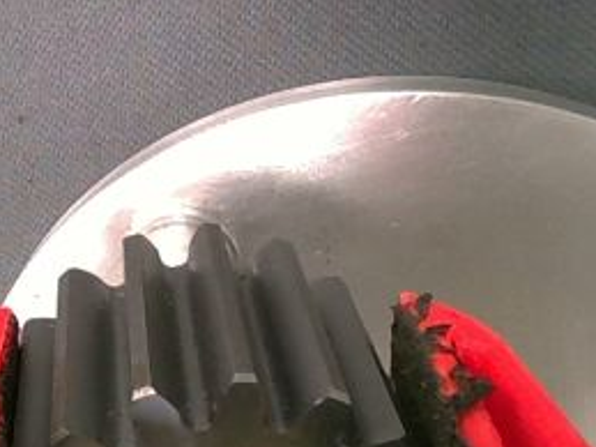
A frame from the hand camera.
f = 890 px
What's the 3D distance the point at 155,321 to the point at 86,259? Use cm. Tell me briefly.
4.8 centimetres or so.
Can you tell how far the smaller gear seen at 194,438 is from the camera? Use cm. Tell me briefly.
The camera is 8.1 centimetres from the smaller gear seen at 194,438.
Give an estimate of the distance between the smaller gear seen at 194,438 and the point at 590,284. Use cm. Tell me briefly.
7.7 centimetres
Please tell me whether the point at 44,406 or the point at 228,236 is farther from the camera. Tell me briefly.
The point at 228,236 is further away.
